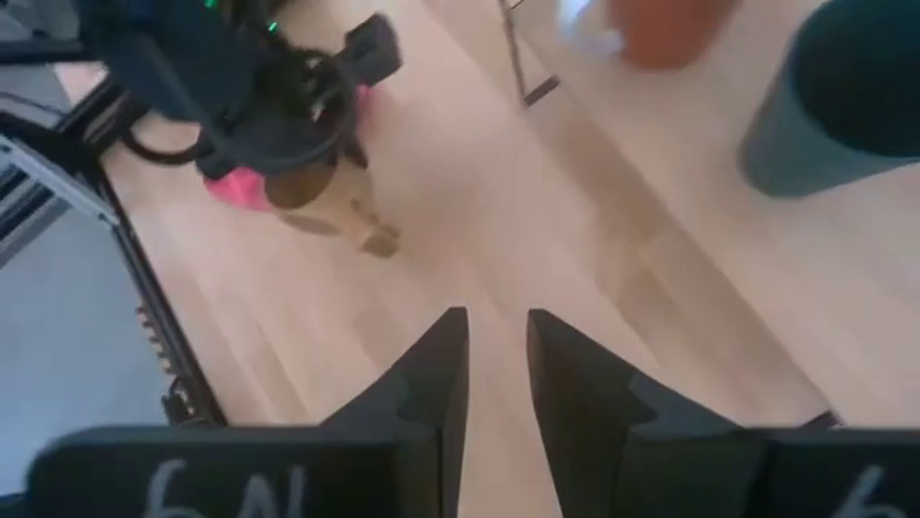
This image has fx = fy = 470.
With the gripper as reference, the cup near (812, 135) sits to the right.
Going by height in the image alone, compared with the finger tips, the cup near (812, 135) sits higher.
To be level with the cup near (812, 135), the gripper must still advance 0.111m.
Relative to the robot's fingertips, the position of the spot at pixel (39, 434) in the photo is lower.
